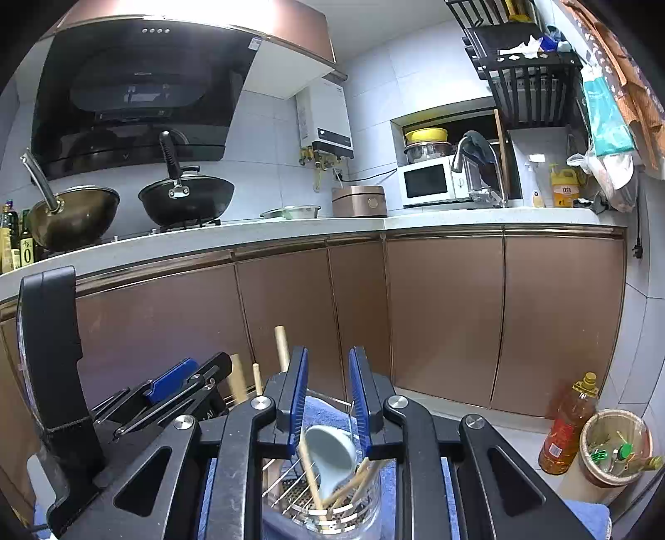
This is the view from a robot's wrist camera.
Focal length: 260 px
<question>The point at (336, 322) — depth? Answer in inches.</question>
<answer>~30.3 in</answer>
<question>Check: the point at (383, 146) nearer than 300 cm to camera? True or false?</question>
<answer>True</answer>
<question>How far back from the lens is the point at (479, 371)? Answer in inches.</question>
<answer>~29.9 in</answer>
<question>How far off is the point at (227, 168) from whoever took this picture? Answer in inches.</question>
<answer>~40.6 in</answer>
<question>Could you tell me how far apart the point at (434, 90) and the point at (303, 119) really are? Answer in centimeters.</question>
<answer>~80.0 cm</answer>
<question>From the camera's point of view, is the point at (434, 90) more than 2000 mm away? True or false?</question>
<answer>False</answer>
